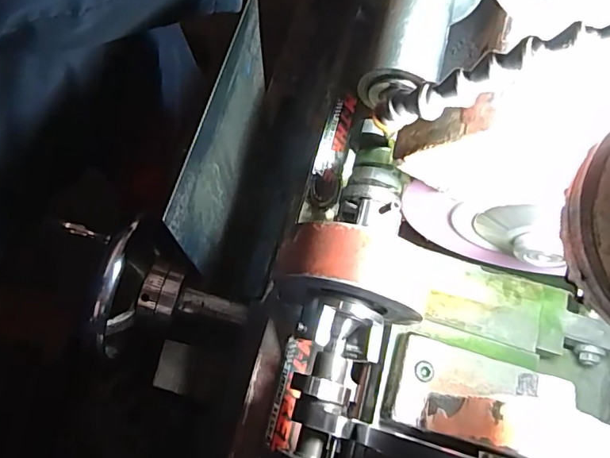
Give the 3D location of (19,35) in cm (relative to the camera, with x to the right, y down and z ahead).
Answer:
(-18.7, -12.7, 29.7)

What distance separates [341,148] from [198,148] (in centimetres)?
10.9

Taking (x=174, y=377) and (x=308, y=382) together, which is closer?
(x=308, y=382)

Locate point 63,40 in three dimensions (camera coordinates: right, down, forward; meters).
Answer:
(-0.167, -0.130, 0.316)

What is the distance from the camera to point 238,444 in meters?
0.274

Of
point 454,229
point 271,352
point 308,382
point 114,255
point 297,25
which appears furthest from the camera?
point 297,25

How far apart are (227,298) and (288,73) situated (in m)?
0.259

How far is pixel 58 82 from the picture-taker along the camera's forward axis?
1.129 ft

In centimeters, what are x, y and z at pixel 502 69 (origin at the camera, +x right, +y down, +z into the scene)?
(7.3, -6.0, 18.9)

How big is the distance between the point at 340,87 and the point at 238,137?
85mm

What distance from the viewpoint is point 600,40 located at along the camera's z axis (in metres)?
0.172

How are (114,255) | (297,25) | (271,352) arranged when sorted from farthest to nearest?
(297,25) → (114,255) → (271,352)

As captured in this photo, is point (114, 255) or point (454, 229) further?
point (114, 255)

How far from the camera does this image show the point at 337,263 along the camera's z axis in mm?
236

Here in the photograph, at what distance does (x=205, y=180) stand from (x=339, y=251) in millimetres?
121

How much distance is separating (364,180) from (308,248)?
0.192 feet

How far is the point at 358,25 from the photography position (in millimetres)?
378

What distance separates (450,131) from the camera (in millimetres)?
228

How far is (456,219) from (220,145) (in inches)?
6.39

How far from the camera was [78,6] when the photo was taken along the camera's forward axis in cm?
28.6

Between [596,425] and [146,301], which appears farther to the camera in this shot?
[146,301]

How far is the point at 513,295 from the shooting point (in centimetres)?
39.5

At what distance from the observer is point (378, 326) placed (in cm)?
26.2
